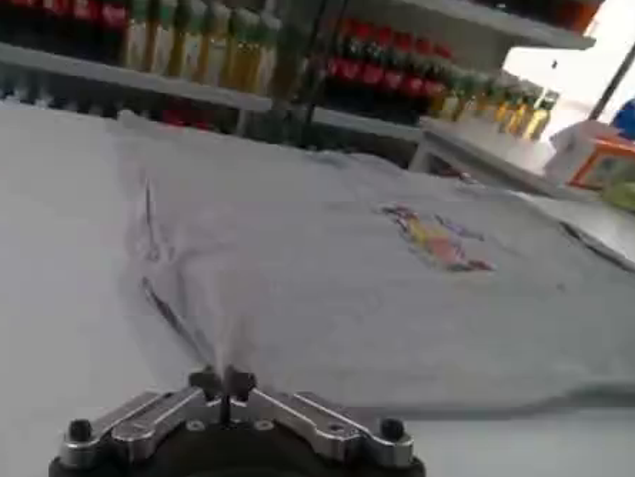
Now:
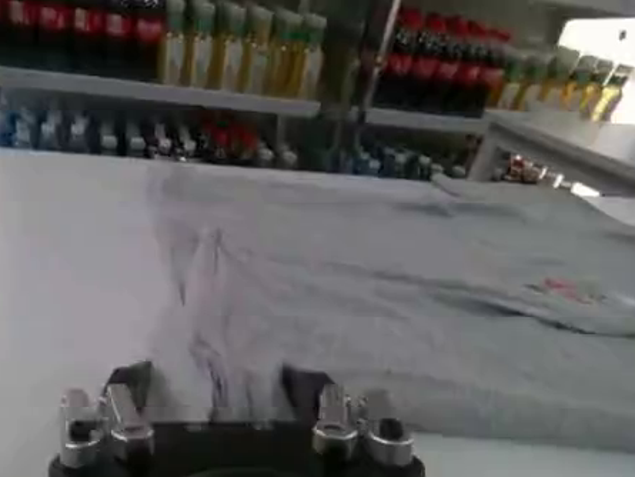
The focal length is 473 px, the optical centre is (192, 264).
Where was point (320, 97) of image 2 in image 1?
[272, 94]
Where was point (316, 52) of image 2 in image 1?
[270, 51]
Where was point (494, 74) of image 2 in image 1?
[435, 88]
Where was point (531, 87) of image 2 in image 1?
[469, 103]
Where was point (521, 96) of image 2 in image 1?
[460, 110]
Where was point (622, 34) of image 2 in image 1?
[554, 64]
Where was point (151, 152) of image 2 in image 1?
hidden
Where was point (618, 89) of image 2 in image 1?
[547, 112]
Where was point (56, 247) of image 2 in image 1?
out of view
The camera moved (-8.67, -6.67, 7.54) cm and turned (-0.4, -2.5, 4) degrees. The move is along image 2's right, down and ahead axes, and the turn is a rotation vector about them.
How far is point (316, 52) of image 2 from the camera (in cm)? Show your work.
Same point in image 1: (270, 51)
Lens distortion: small
Without the rotation = (270, 51) rotated by (0.4, 2.5, -4) degrees = (276, 40)
Shift in x = 276 − 316 = -40 px
Pixels from centre = 276 − 192 = 84 px
Depth = (focal length × move right − pixels from centre × move ahead) / shift = (473 × (-8.67) − 84 × 7.54) / (-40) = (-4100.91 − 633.36) / (-40) = -4734.27 / (-40) = 118.4 cm
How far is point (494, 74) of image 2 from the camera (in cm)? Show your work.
Same point in image 1: (435, 88)
Lens distortion: small
Without the rotation = (435, 88) rotated by (0.4, 2.5, -4) degrees = (449, 62)
Shift in x = 449 − 494 = -45 px
Pixels from centre = 449 − 192 = 257 px
Depth = (focal length × move right − pixels from centre × move ahead) / shift = (473 × (-8.67) − 257 × 7.54) / (-45) = (-4100.91 − 1937.78) / (-45) = -6038.69 / (-45) = 134.2 cm
